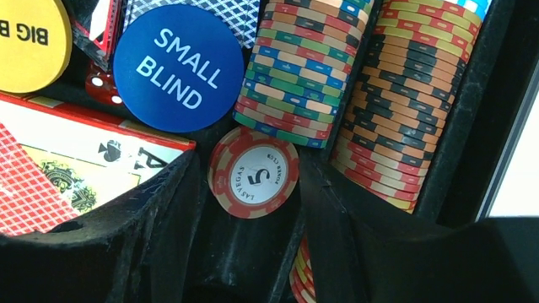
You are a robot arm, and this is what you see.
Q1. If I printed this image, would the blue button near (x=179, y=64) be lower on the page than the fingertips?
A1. No.

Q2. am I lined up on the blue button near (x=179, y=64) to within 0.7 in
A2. No.

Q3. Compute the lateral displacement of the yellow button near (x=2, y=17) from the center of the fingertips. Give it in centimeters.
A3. Left 8.4 cm.

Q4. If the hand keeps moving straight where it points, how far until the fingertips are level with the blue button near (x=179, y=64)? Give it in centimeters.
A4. 2.0 cm.

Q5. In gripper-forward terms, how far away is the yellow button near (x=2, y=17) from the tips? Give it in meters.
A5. 0.022 m.

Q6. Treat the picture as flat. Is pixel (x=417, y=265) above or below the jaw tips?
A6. Below.

